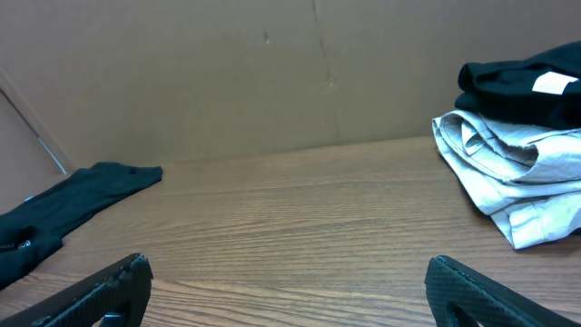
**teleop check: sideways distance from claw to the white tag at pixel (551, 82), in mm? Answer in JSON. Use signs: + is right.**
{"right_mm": 267}

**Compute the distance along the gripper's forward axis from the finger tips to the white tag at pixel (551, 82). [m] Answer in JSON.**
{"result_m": 0.234}

